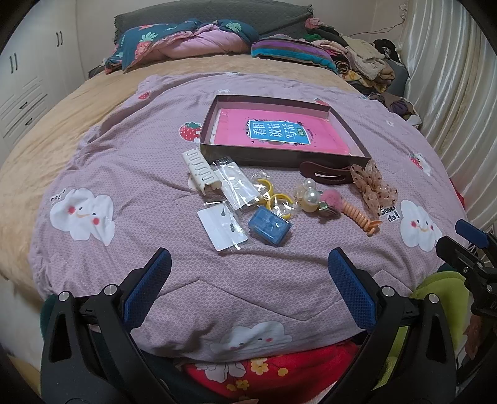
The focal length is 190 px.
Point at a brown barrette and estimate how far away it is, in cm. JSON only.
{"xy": [324, 175], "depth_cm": 28.8}
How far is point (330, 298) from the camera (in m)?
0.20
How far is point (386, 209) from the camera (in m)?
0.27
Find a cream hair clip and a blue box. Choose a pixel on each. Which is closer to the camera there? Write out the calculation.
Cream hair clip: at (201, 170), depth ≈ 24.6 cm
Blue box: at (270, 226), depth ≈ 21.3 cm
Compare the depths: 21.3 < 24.6
Closer: blue box
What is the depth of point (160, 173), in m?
0.27
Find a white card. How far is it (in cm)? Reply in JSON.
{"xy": [221, 228], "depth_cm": 22.4}
